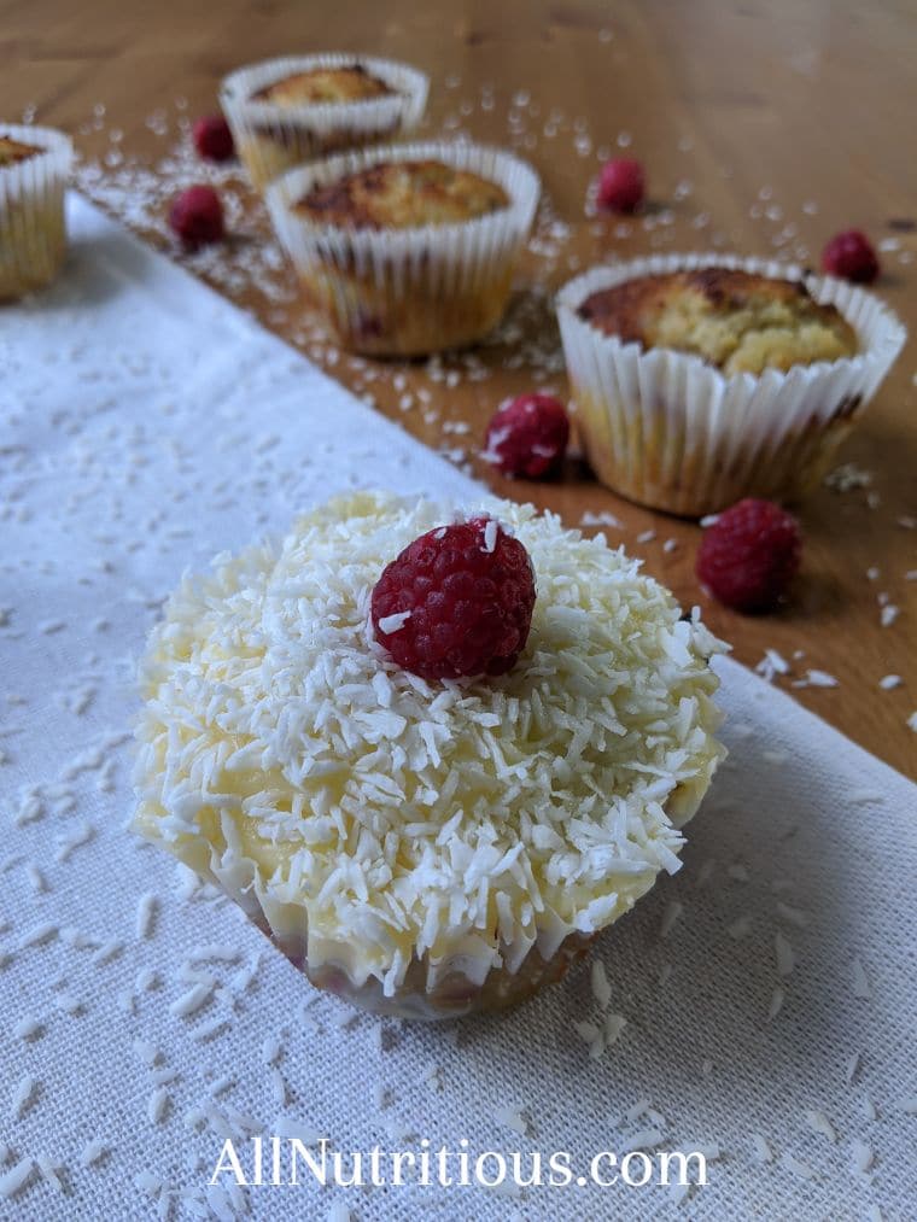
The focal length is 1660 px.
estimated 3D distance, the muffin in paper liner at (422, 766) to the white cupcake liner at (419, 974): 3 cm
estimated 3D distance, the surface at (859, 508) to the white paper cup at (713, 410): 4 cm
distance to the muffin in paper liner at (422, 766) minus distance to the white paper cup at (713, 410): -10 cm
